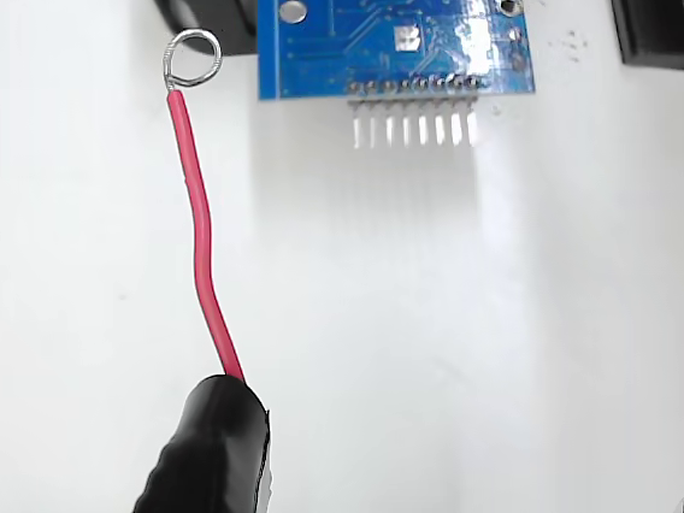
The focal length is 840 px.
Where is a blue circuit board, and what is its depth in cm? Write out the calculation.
Position in the image: (395, 13)
Opposite edges: (259, 17), (524, 17)
Apparent size = 524 - 259 = 265 px
Real size ≈ 8.7 cm
Distance from the camera = focal length * real size / apparent size = 840 * 8.7 / 265 = 27.6 cm
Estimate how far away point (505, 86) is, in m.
0.252
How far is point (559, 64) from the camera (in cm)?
33.8
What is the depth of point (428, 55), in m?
0.256
